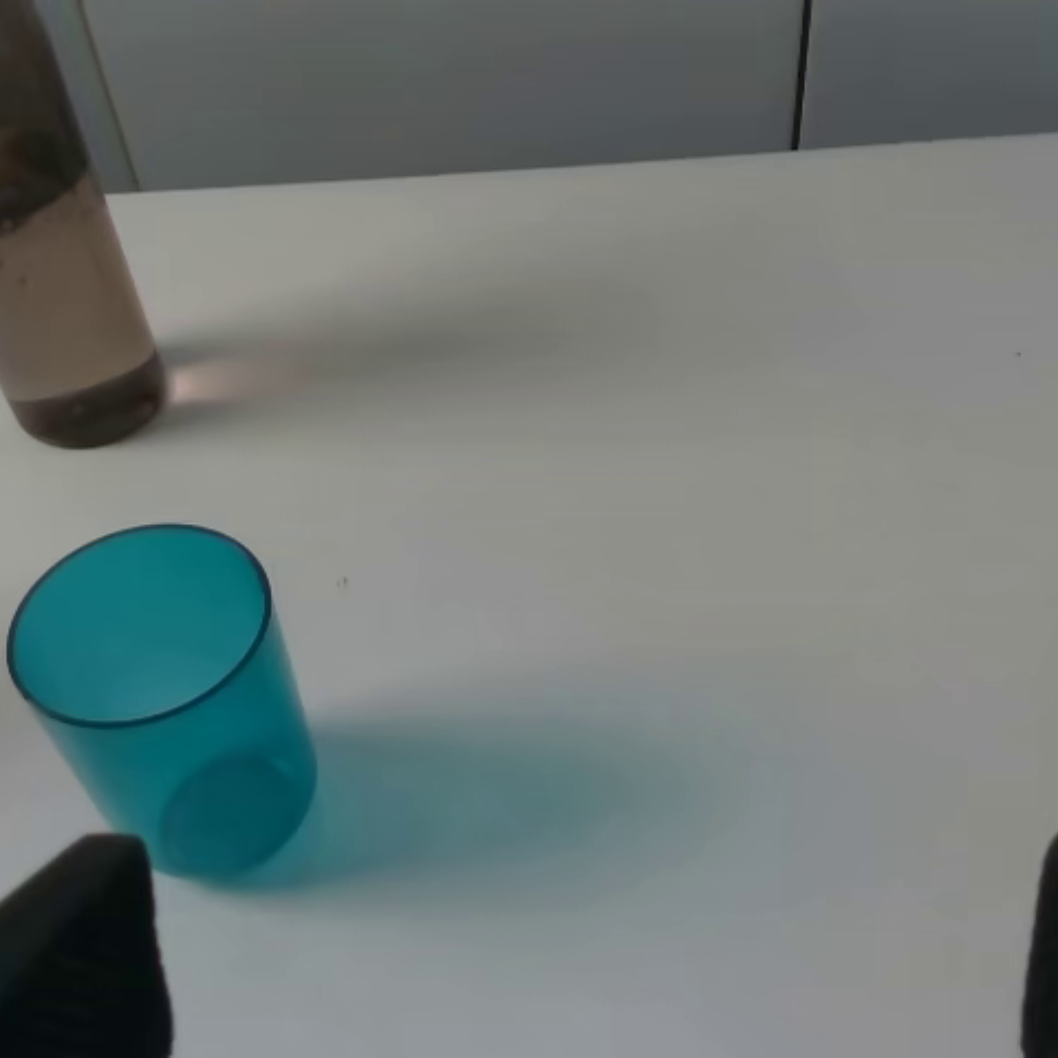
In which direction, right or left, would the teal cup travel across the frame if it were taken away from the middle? Left
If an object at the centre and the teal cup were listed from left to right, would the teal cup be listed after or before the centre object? Before
